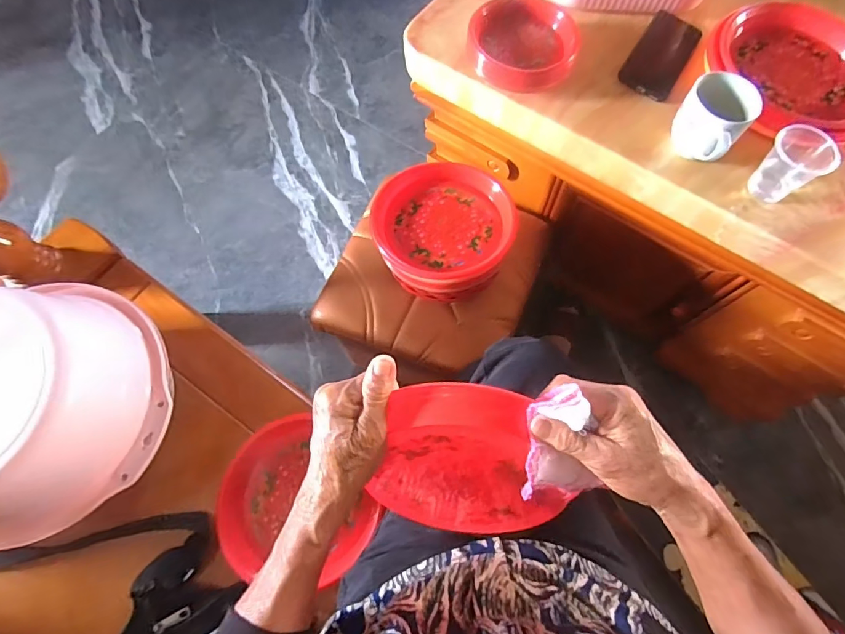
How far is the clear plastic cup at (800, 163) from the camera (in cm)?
52.8
